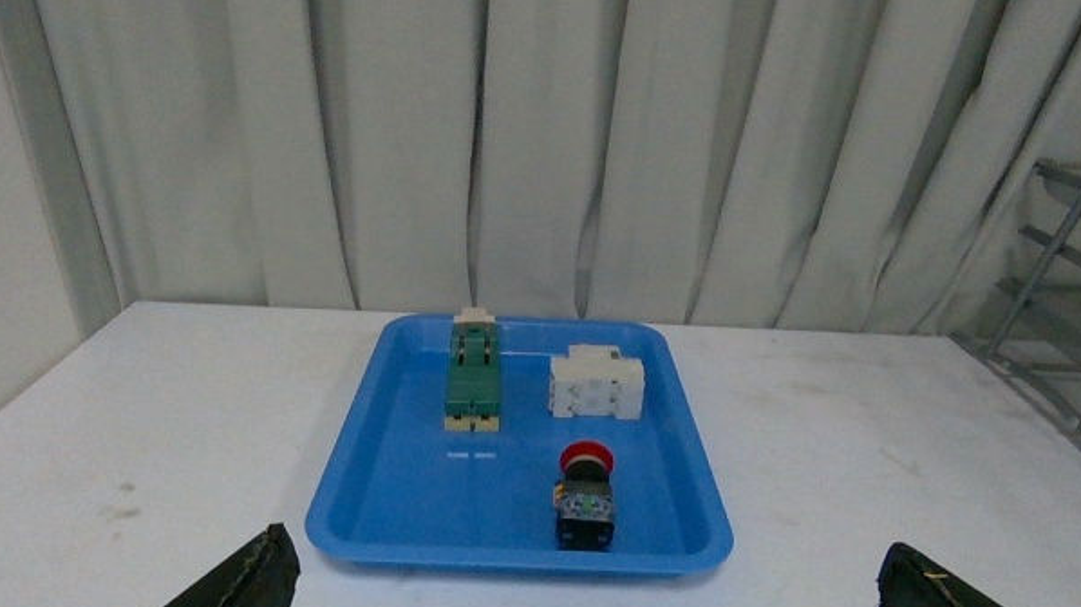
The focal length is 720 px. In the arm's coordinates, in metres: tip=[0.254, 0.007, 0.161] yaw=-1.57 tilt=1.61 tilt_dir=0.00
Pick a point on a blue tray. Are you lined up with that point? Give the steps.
Blue tray: at (385, 501)
Going straight down, the gripper lands: below the image
Error right in the image ≈ -0.087 m
Error up in the image ≈ 0.335 m
Image right, in the arm's axes = (cos(yaw), sin(yaw)) = (cos(-1.57), sin(-1.57)) = (0.001, -1.000)
Image up, in the arm's axes = (-sin(yaw), cos(yaw)) = (1.000, 0.001)
Move = error right * image right + error up * image up = -0.087 * (0.001, -1.000) + 0.335 * (1.000, 0.001) = (0.335, 0.087) m
New position = tip + move = (0.254, 0.007) + (0.335, 0.087) = (0.589, 0.094) m
Length of the move = sqrt(0.335^2 + 0.087^2) = 0.346 m
Lined up (within 0.02 m)? 0.346 >= 0.02, so no
